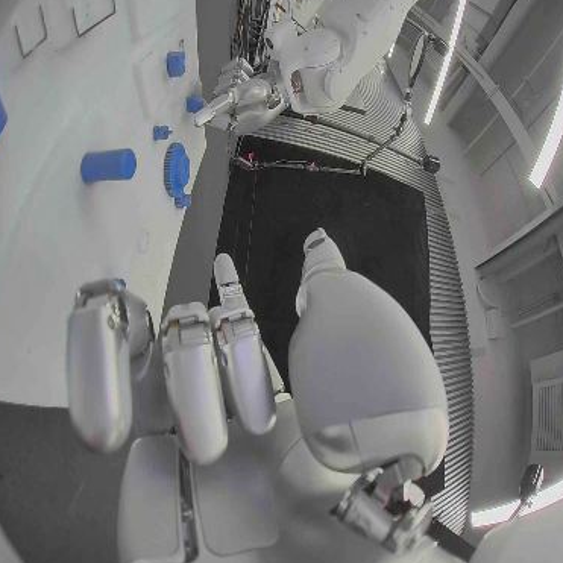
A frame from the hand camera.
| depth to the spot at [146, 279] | 22 cm |
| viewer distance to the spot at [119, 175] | 10 cm |
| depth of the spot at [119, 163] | 9 cm |
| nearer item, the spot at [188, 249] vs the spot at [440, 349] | the spot at [188, 249] |
